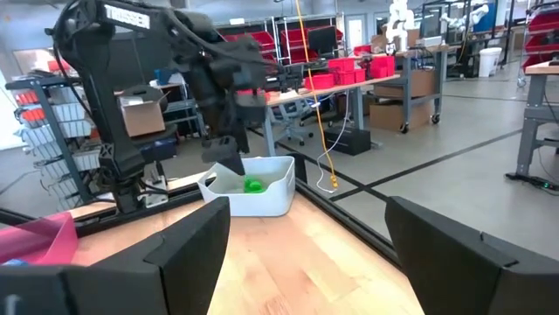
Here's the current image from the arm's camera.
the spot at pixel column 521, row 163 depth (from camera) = 86.1 inches
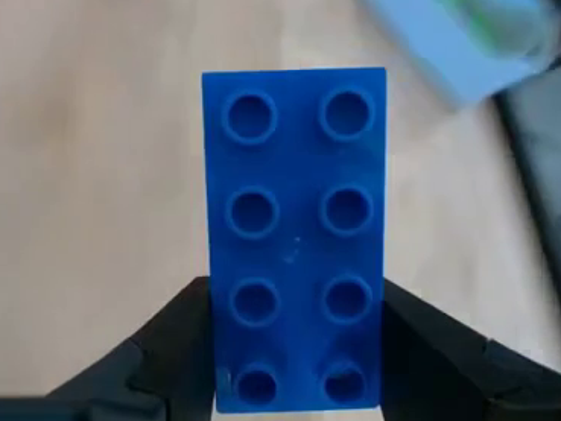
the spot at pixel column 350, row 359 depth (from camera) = 3.6 inches
